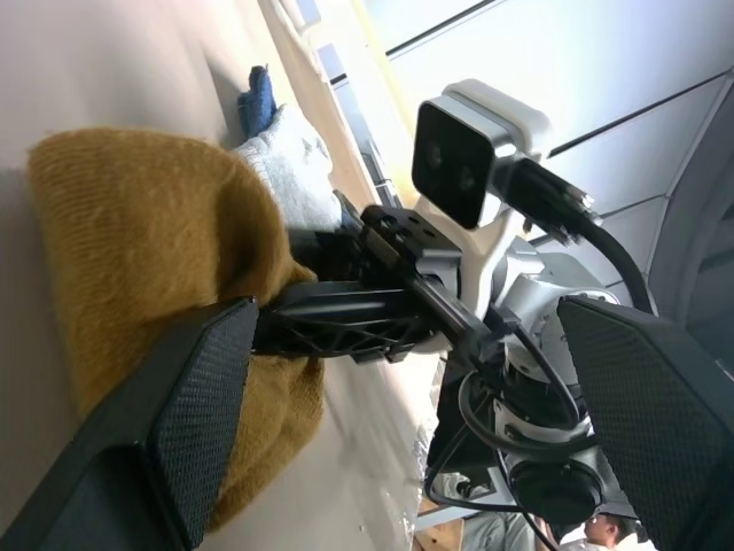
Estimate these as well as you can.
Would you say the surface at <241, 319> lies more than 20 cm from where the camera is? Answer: no
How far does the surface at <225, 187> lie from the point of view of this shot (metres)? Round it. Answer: around 0.11 m
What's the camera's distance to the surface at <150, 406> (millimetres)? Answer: around 61 mm
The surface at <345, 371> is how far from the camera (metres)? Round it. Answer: around 0.28 m
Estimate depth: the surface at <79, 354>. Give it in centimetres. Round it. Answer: around 9 cm
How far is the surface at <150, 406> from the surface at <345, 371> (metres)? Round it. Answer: around 0.22 m
